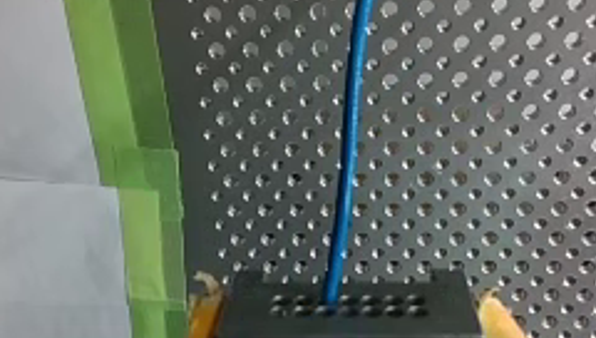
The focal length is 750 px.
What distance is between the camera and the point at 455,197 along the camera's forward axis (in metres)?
0.45

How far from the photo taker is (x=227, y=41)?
0.44m

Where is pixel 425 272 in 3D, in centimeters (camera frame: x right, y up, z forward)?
(8.2, -6.6, 47.5)

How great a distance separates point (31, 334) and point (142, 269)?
0.11 meters

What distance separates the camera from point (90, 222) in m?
0.49

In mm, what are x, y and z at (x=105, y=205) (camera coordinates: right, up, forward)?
(-123, -23, 486)

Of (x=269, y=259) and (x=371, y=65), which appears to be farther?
(x=269, y=259)

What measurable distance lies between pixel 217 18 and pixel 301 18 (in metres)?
0.05

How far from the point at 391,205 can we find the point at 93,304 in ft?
0.71

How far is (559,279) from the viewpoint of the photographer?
0.46 meters

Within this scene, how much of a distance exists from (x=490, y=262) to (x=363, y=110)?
0.421 ft

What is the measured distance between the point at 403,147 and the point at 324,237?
7.8cm

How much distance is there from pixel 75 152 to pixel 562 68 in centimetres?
29.6

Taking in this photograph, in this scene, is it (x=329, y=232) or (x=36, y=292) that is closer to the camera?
(x=329, y=232)

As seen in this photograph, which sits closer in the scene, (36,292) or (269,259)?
(269,259)

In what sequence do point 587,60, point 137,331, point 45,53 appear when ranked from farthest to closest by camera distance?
point 137,331 → point 45,53 → point 587,60

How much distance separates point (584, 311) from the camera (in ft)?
1.53

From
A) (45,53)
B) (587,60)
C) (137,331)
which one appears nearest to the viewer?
(587,60)

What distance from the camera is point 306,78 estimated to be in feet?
1.44

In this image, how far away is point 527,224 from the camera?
1.482 ft

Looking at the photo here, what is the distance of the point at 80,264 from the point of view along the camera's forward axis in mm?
507

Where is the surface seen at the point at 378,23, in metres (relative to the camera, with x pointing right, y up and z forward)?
(0.045, 0.081, 0.423)

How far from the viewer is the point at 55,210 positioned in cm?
49.4
